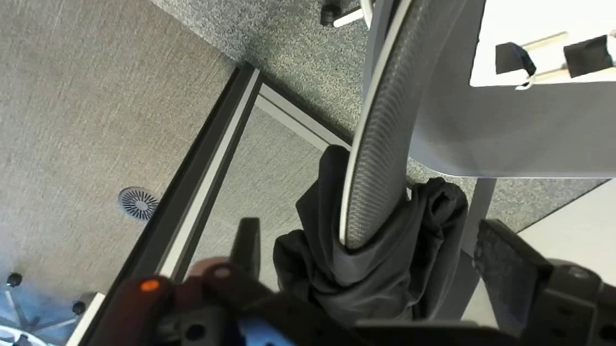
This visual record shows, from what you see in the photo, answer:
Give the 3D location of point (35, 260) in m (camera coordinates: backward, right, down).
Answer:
(-2.308, -1.595, 0.514)

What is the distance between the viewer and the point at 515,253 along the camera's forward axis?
134mm

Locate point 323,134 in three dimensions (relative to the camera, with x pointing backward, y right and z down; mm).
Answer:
(-1588, 58, -151)

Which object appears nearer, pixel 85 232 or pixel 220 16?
pixel 220 16

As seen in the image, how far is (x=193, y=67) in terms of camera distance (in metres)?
1.510

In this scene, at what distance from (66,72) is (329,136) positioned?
3.490 feet

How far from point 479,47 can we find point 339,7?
823 millimetres

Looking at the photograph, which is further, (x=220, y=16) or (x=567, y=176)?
(x=220, y=16)

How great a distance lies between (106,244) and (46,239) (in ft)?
1.139

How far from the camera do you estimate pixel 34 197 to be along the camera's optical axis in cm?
199.2

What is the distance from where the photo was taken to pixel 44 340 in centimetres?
274.4

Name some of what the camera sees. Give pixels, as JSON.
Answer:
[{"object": "cloth", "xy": [363, 284]}]

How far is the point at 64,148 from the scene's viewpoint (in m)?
1.788

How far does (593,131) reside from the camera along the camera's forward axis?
0.648m

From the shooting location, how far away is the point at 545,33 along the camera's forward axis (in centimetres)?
56.6

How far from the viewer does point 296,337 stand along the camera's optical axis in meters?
0.082

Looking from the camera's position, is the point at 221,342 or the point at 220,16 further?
the point at 220,16

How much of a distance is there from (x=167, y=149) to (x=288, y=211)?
0.608m
